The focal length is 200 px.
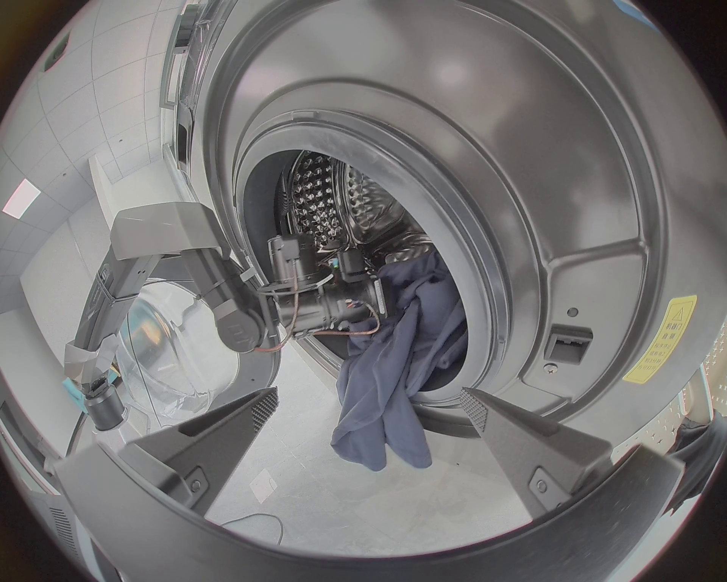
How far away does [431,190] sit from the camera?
72 mm

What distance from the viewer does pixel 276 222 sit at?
0.858ft

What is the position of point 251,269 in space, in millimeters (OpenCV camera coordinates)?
(-192, -36, 308)

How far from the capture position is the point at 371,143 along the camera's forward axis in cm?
7.3

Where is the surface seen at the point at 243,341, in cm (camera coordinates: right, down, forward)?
(-13.3, 5.7, 19.4)

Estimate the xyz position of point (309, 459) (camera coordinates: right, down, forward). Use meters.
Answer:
(-0.155, 0.493, 0.450)

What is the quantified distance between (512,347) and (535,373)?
0.027 m

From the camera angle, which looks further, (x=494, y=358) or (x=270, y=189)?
(x=270, y=189)

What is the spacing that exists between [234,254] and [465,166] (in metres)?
0.367

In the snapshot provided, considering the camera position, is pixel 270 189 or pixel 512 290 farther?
pixel 270 189

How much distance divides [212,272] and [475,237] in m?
0.234

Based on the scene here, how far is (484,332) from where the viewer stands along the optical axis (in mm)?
96

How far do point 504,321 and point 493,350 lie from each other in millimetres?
24

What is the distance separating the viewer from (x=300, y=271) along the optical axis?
19.4cm

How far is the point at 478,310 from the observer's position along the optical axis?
0.298 feet

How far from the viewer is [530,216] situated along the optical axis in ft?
0.185

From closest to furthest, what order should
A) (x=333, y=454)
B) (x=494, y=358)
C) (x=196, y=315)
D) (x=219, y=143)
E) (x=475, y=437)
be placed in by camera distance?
1. (x=494, y=358)
2. (x=219, y=143)
3. (x=475, y=437)
4. (x=196, y=315)
5. (x=333, y=454)

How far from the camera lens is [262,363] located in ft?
1.176

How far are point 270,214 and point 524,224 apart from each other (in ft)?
0.888

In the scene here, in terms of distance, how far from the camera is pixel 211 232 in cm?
18.0

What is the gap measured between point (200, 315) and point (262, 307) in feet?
0.648

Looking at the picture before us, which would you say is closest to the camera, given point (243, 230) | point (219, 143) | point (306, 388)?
point (219, 143)

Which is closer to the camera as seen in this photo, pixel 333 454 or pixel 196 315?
pixel 196 315
